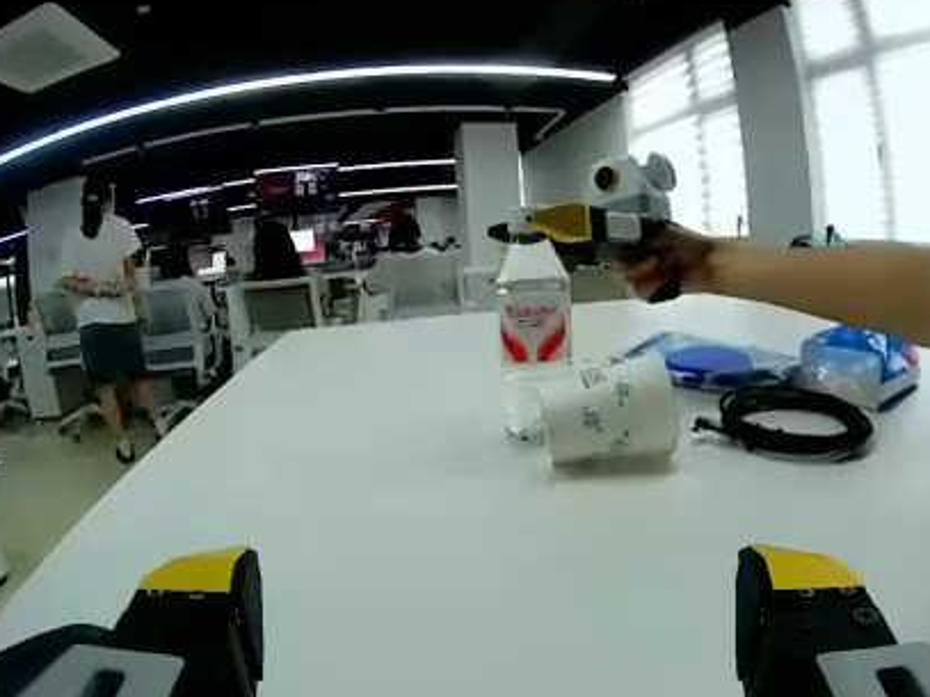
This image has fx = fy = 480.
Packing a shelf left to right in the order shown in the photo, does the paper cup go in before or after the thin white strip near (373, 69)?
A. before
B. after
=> B.
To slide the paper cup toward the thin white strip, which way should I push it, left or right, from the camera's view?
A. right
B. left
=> B.
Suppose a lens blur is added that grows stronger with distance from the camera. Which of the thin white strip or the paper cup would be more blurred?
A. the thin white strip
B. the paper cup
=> A.
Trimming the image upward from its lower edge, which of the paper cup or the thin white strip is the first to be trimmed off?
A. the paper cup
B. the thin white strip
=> A.
